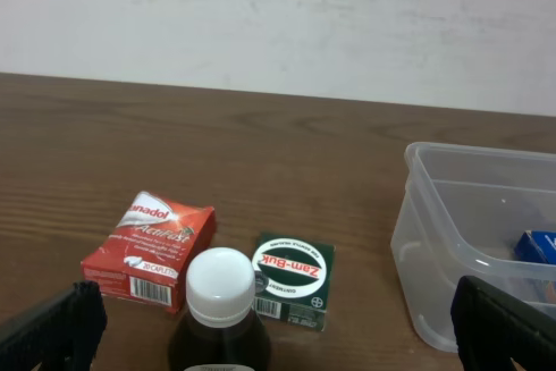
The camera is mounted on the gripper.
(1) gripper to the green Zam-Buk box near (291, 261): go left or go right? Answer in a sentence.
Solution: For the green Zam-Buk box near (291, 261), it's right.
(2) whats the distance gripper tips -> the white cap near (219, 276)
[inches] Tell me briefly.
Solution: Something like 2.7 inches.
(3) how far left-right is the dark bottle near (219, 342) relative to the hand
[inches] Tell me briefly.
Solution: Something like 0.8 inches left.
(4) How far forward of the tool tip is the green Zam-Buk box near (291, 261), along the tool axis in inches? Tell me briefly.
Solution: 5.9 inches forward.
